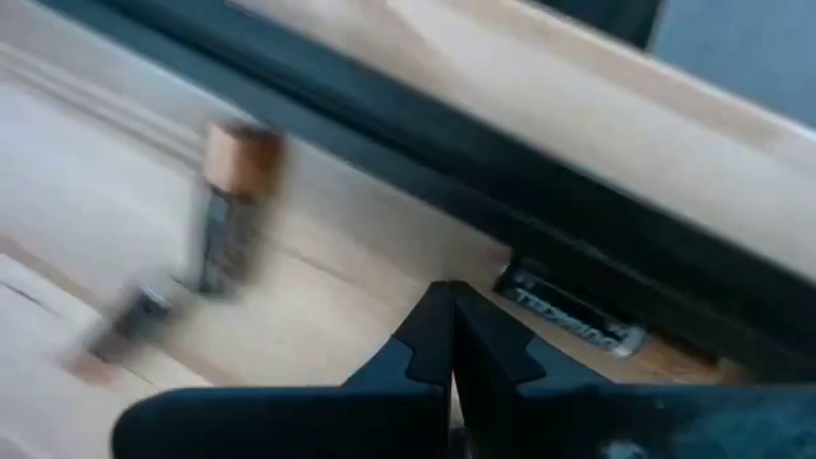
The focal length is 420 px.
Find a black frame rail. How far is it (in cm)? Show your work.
Position in the image: (625, 255)
Opposite edges: (422, 199), (463, 114)
Apparent span = sqrt((463 - 422)^2 + (199 - 114)^2) = 94 px
Real span ≈ 2.1 cm
Depth = focal length * real span / apparent span = 420 * 2.1 / 94 = 9.4 cm
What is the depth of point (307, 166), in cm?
11.2
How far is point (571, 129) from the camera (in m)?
0.088
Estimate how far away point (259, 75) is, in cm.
10.0
